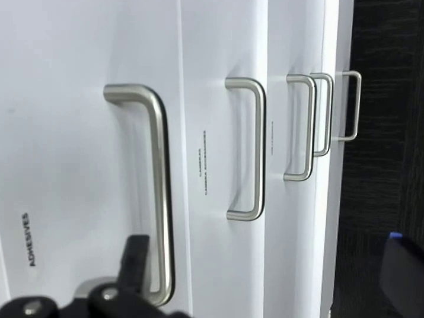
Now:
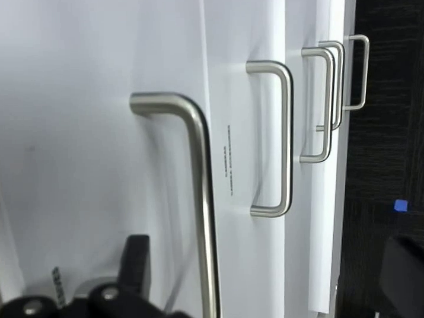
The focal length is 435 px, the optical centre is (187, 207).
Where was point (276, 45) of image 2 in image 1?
[258, 66]
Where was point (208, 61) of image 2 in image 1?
[184, 71]
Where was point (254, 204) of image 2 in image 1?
[231, 209]
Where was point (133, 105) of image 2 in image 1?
[106, 94]
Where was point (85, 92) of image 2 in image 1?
[62, 76]
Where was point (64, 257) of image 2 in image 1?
[34, 208]
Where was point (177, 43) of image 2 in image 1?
[153, 51]
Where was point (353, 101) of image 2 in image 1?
[346, 133]
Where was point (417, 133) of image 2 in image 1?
[411, 168]
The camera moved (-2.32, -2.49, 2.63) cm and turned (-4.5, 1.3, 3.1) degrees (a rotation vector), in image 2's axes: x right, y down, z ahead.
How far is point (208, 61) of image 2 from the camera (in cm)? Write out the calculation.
In image 1: (184, 71)
Lens distortion: small
Corrected for the turn = (184, 71) rotated by (4.5, -1.3, -3.1) degrees = (165, 33)
Parallax in x = 165 - 208 = -43 px
Pixels from centre = 165 - 187 = -22 px
Depth = (focal length · move right - pixels from centre · move ahead) / parallax = (435 · (-2.32) - (-22) · 2.63) / (-43) = (-1009.2 - (-57.86)) / (-43) = -951.34 / (-43) = 22.1 cm
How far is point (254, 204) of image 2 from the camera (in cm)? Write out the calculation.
In image 1: (231, 209)
Lens distortion: small
Corrected for the turn = (231, 209) rotated by (4.5, -1.3, -3.1) degrees = (220, 173)
Parallax in x = 220 - 254 = -34 px
Pixels from centre = 220 - 187 = 33 px
Depth = (focal length · move right - pixels from centre · move ahead) / parallax = (435 · (-2.32) - 33 · 2.63) / (-34) = (-1009.2 - 86.79) / (-34) = -1095.99 / (-34) = 32.2 cm
